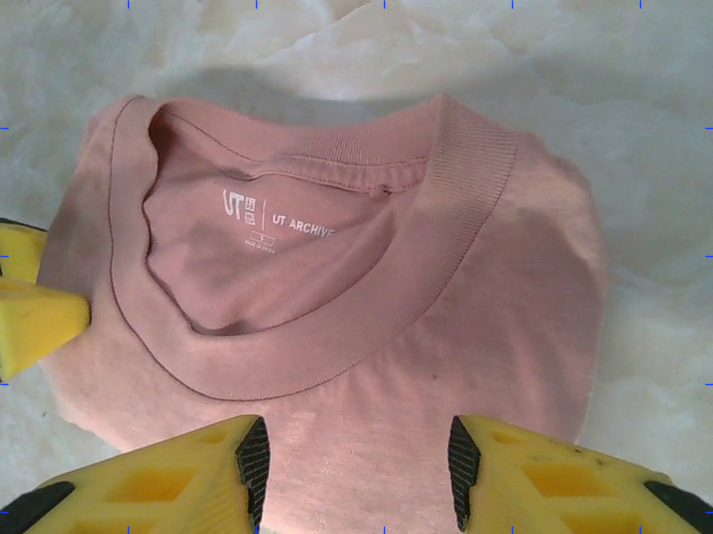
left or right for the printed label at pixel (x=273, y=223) left
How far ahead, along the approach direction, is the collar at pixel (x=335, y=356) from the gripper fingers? 6.2 cm
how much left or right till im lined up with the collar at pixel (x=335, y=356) 0.8 cm left
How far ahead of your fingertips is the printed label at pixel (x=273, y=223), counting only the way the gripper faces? 11.1 cm
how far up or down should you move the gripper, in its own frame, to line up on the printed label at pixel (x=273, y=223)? 0.9 cm up
